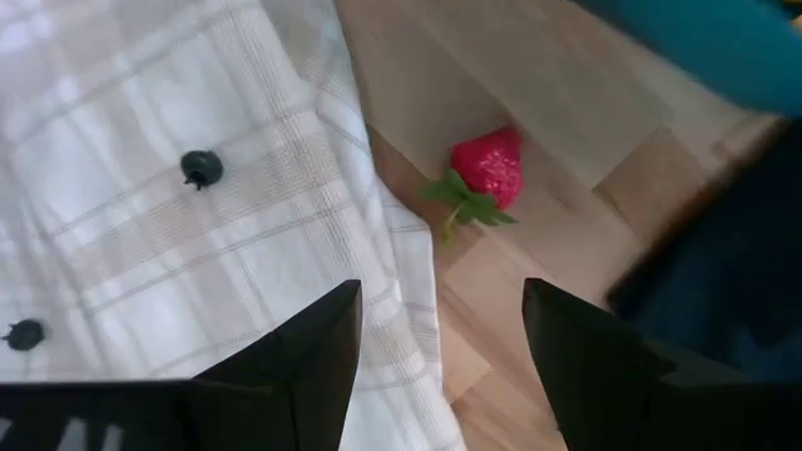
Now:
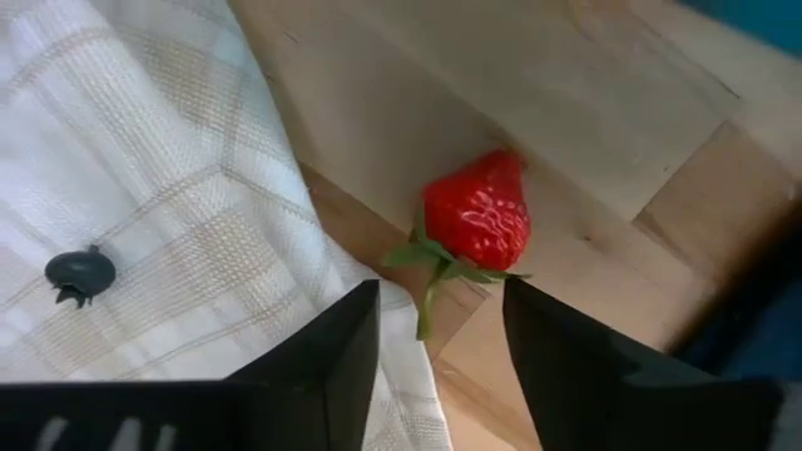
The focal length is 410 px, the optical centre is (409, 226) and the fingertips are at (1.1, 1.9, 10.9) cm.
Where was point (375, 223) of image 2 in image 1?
[411, 172]
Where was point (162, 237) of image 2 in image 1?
[266, 147]
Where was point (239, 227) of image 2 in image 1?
[322, 147]
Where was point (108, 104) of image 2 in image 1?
[255, 52]
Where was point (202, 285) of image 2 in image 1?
[288, 184]
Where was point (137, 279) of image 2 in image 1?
[239, 178]
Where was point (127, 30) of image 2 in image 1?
[271, 9]
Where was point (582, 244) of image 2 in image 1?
[555, 203]
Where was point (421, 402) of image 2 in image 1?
[423, 311]
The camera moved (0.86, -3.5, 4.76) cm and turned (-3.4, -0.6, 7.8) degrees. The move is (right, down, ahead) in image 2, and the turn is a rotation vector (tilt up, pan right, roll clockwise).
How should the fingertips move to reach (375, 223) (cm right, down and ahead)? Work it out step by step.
Match in image 1: (411, 172)
Lens distortion: small
Corrected for the turn = (411, 172) rotated by (3.4, 0.6, -7.8) degrees = (406, 147)
Parallax in y = 147 - 223 = -76 px
Pixels from centre = 147 - 226 = -79 px
Depth = (focal length · move down - pixels from centre · move ahead) / parallax = (410 · (-3.5) - (-79) · 4.76) / (-76) = (-1435 - (-376.04)) / (-76) = -1058.96 / (-76) = 13.9 cm
Right of the camera = (x - centre x) · depth / focal length = (375 - 409) · 13.9 / 410 = -1.2 cm
Down from the camera = (y - centre y) · depth / focal length = (223 - 226) · 13.9 / 410 = -0.1 cm
From the fingertips = (right, down, depth) - fingertips = (-1.2, -0.1, 13.9) - (1.1, 1.9, 10.9) = (-2.3, -2.0, 3.0) cm
Between the fingers? no
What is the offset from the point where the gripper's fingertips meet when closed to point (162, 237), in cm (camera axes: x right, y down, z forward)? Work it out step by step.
Match in image 1: (266, 147)
Lens distortion: small
Corrected for the turn = (266, 147) rotated by (3.4, 0.6, -7.8) degrees = (258, 142)
Parallax in x = 258 - 162 = 96 px
Pixels from centre = 258 - 409 = -151 px
Depth = (focal length · move right - pixels from centre · move ahead) / parallax = (410 · 0.86 - (-151) · 4.76) / 96 = (352.6 - (-718.76)) / 96 = 1071.36 / 96 = 11.2 cm
Right of the camera = (x - centre x) · depth / focal length = (162 - 409) · 11.2 / 410 = -6.7 cm
Down from the camera = (y - centre y) · depth / focal length = (237 - 226) · 11.2 / 410 = 0.3 cm
From the fingertips = (right, down, depth) - fingertips = (-6.7, 0.3, 11.2) - (1.1, 1.9, 10.9) = (-7.8, -1.6, 0.3) cm
Between the fingers? no
